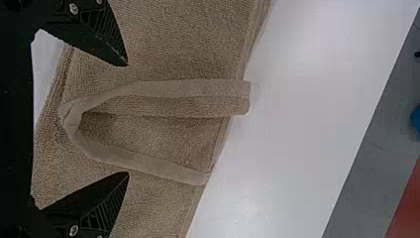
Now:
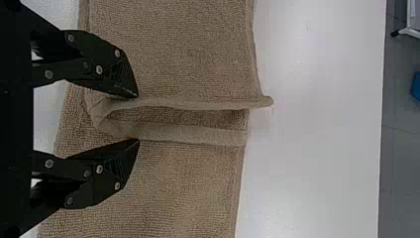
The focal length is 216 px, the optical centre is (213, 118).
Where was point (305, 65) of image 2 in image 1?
[289, 114]
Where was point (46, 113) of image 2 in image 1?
hidden
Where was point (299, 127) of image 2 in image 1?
[265, 172]
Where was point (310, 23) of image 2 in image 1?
[308, 71]
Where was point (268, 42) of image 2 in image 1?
[259, 85]
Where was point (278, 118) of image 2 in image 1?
[247, 161]
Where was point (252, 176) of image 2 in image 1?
[207, 208]
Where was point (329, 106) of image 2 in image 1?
[300, 157]
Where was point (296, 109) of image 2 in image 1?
[267, 155]
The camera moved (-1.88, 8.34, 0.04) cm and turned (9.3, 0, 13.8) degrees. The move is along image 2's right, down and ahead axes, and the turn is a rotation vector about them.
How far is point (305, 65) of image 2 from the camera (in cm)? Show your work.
Same point in image 1: (289, 114)
Lens distortion: small
Without the rotation = (289, 114) rotated by (-9.3, 0, -13.8) degrees = (290, 131)
Disparity in y = 131 - 65 = 66 px
Pixels from centre = 131 - 118 = 13 px
Depth = (focal length · move down - pixels from centre · move ahead) / disparity = (216 · 8.34 - 13 · 0.04) / 66 = (1801.44 - 0.52) / 66 = 1800.92 / 66 = 27.3 cm
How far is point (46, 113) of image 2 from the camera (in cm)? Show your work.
Same point in image 1: hidden, so can't triangulate
Depth by eye ≈ 19.2 cm
